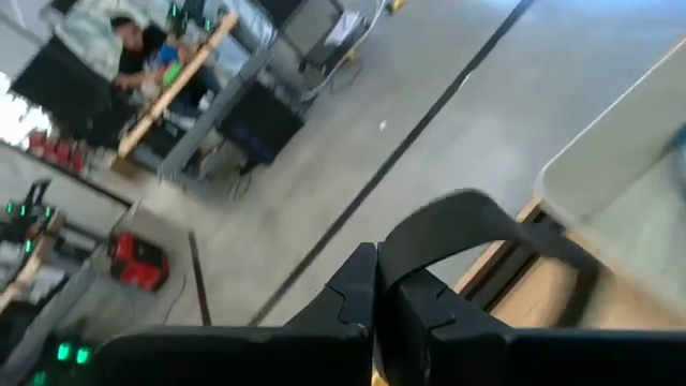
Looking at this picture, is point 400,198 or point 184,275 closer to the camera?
point 400,198

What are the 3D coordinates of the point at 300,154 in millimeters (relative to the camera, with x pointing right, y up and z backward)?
(-320, 291, -2448)

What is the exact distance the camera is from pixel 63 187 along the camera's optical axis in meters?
3.38

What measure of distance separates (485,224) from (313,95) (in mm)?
2898

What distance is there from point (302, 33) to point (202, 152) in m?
1.32

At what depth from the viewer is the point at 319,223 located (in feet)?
6.16

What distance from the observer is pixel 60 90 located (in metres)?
2.69

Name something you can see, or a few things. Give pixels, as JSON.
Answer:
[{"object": "black rubber band", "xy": [471, 214]}]

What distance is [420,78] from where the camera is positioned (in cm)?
201.9

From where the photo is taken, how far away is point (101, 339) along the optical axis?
2.67 m

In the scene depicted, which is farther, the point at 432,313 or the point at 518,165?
the point at 518,165

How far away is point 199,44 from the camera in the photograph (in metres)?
2.45

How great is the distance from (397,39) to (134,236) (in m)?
2.63

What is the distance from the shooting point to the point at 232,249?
2340 mm

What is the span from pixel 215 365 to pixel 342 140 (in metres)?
2.19

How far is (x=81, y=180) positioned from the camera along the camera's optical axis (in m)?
3.48

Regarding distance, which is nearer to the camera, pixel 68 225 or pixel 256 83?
pixel 256 83

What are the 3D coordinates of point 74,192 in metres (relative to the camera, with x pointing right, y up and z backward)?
(-2.711, 0.039, -3.426)
